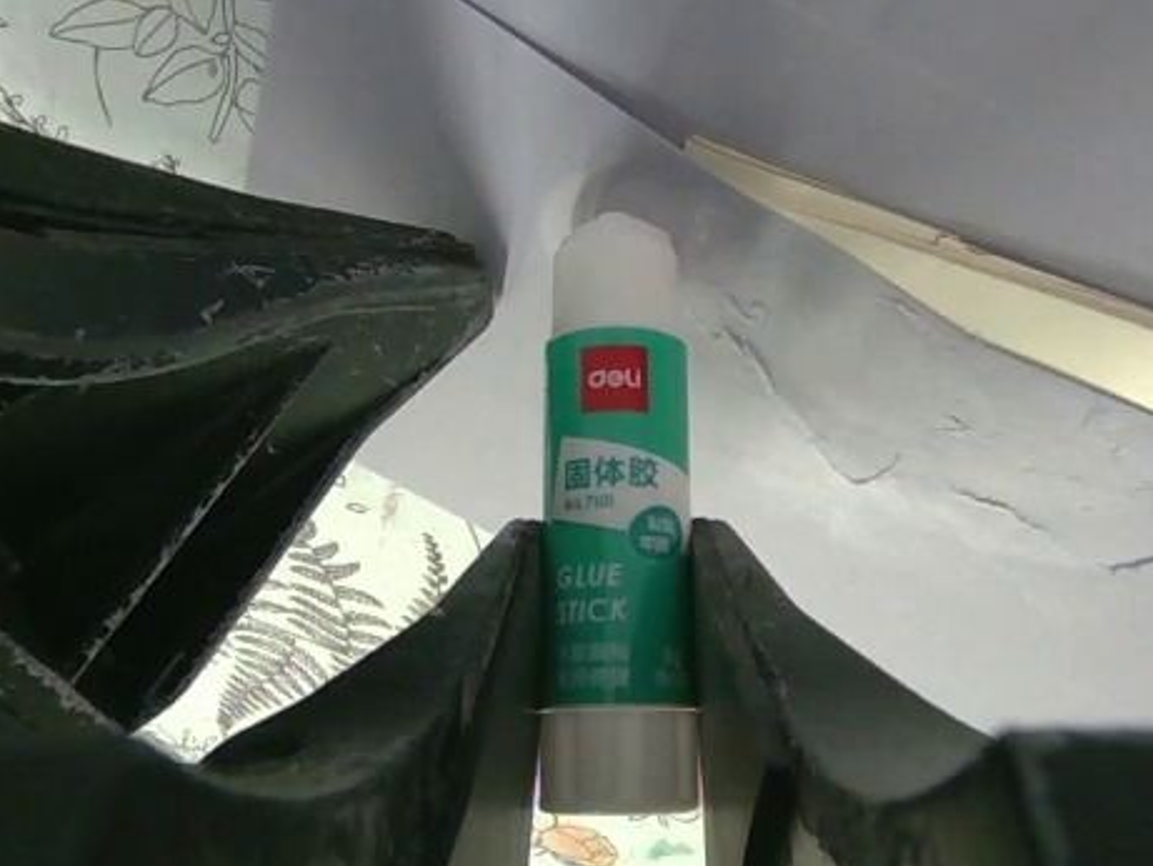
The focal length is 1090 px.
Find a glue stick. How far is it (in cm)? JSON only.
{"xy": [619, 684], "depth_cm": 12.5}
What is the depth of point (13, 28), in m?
0.172
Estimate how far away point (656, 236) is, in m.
0.149
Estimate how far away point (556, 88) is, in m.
0.149
